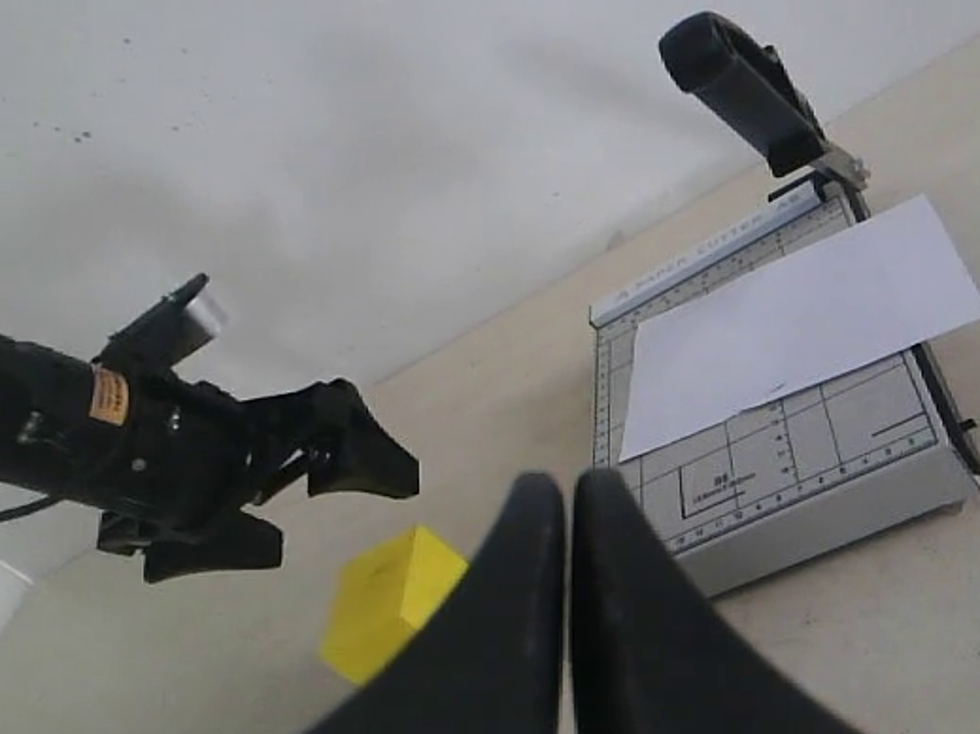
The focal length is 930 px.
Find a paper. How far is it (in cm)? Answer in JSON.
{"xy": [878, 289], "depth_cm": 45.4}
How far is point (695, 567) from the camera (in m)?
0.42
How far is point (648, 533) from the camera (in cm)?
9.9
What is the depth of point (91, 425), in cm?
39.0
